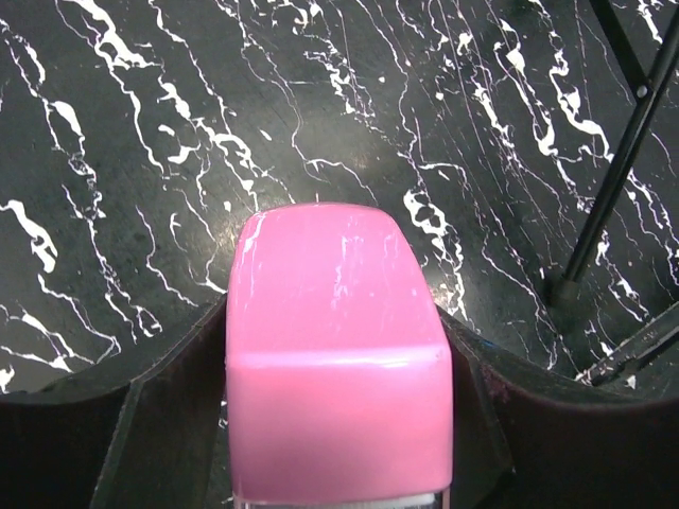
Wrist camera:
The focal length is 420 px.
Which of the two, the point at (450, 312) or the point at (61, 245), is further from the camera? the point at (450, 312)
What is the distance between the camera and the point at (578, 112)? ~0.36 meters
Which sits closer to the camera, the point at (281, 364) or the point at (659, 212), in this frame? the point at (281, 364)
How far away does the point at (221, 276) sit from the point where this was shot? ~0.29 meters
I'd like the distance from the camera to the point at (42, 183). ~0.27 meters
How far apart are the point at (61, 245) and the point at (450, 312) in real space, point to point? ~0.28 meters
